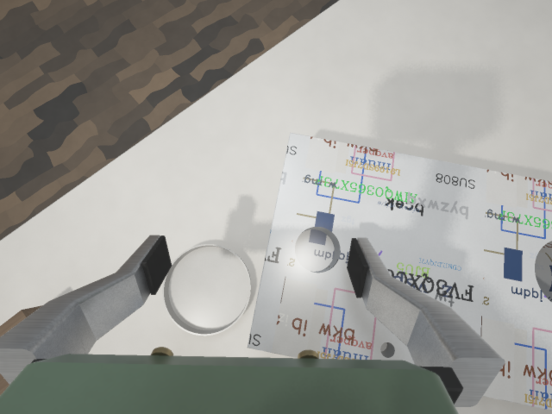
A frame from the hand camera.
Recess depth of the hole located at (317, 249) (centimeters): 1.4
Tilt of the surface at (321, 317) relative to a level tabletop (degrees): 0
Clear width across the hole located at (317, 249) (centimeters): 2.5
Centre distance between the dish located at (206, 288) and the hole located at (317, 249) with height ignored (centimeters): 7.8
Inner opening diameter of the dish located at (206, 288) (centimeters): 6.4
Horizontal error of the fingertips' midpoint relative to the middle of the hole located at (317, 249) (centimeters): 3.1
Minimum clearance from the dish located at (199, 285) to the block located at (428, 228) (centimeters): 0.7
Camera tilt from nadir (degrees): 11
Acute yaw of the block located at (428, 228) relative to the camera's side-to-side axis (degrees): 11
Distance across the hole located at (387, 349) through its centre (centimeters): 0.7
